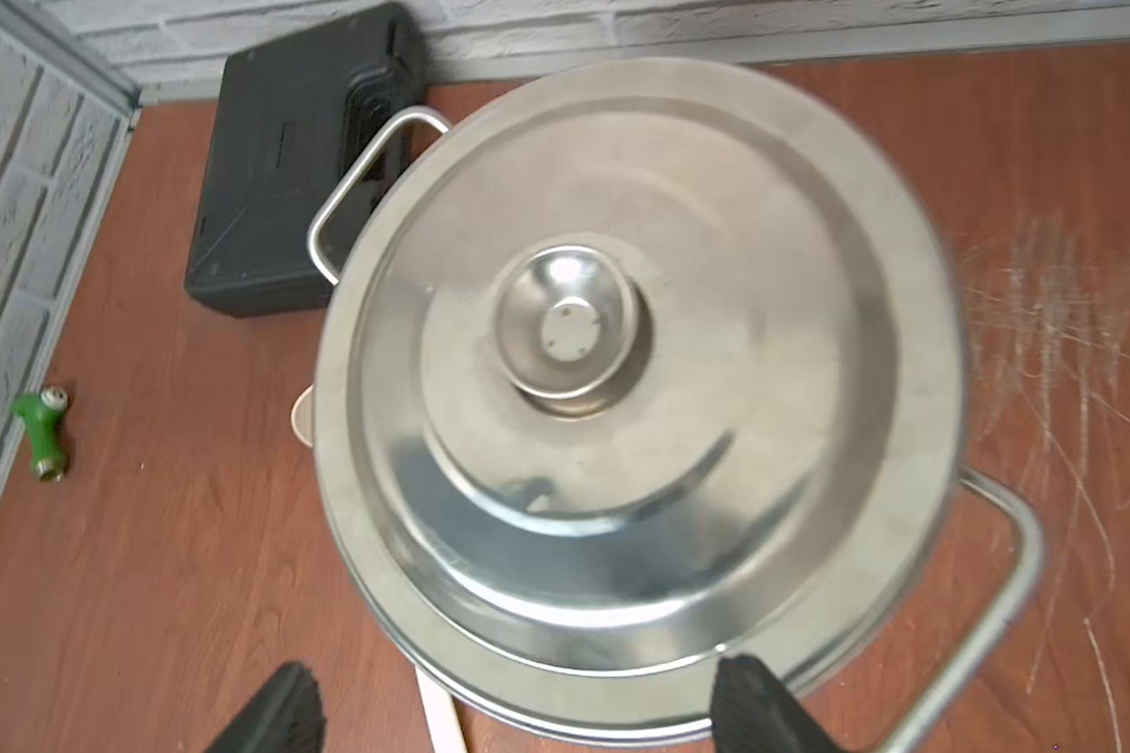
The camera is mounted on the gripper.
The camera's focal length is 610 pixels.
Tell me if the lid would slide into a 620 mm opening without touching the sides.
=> Yes.
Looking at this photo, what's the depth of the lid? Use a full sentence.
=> The range from the camera to the lid is 222 mm.
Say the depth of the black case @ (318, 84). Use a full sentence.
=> From where the picture was taken, the black case @ (318, 84) is about 504 mm away.
